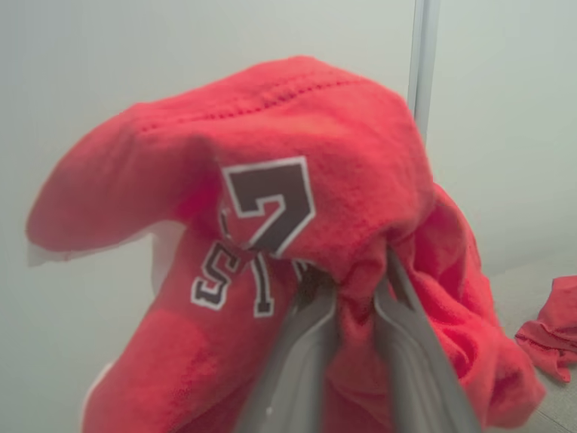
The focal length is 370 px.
### Which is the more distant of the point at x=53, y=22 and the point at x=495, y=188?
the point at x=495, y=188

### the depth at the point at x=541, y=26?
916 mm

### Can you tell how far the point at x=527, y=133 is from the camera?
1019 mm

### Let me check the distance from the point at x=53, y=22 to the point at x=495, y=188.
1069 mm

